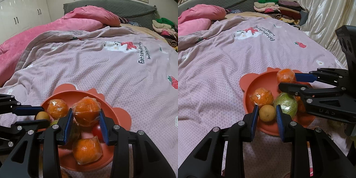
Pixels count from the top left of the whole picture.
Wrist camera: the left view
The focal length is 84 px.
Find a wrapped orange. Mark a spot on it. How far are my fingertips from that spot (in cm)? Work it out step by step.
Where the fingertips would meet: at (86, 113), depth: about 12.9 cm
Wrapped orange: at (85, 111), depth: about 10.2 cm
Forward = object depth - fingertip depth = 10.2 - 12.9 = -2.7 cm
Right of the fingertips: about -0.1 cm
Down from the fingertips: about -1.0 cm
Total distance = sqrt(forward^2 + right^2 + down^2) = sqrt((-2.7)^2 + (-0.1)^2 + (-1.0)^2) = 2.9 cm
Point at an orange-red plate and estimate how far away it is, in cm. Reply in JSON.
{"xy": [119, 116], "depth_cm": 12.0}
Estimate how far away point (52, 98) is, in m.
0.159
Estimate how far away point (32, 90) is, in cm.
20.0
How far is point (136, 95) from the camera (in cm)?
15.0
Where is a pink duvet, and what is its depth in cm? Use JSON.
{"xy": [31, 38], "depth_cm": 28.8}
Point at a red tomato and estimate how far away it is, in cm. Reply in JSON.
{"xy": [97, 130], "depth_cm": 10.9}
